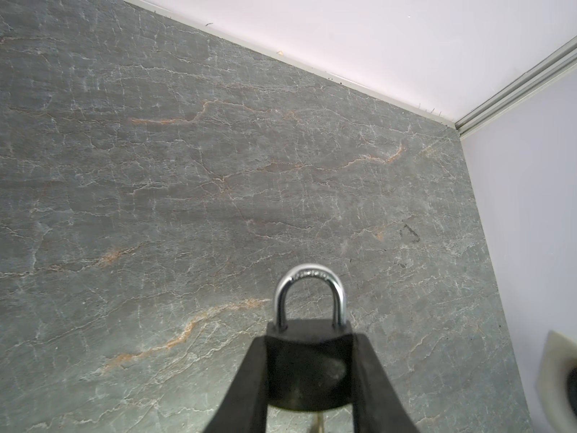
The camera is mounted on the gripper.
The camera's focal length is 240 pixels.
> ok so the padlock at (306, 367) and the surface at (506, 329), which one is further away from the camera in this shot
the surface at (506, 329)
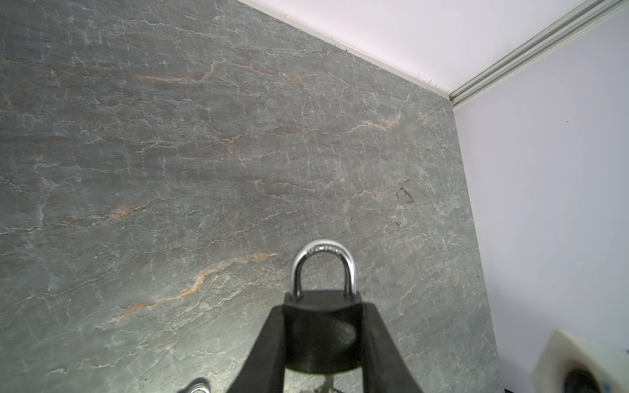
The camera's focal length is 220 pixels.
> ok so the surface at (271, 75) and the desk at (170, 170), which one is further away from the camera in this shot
the surface at (271, 75)
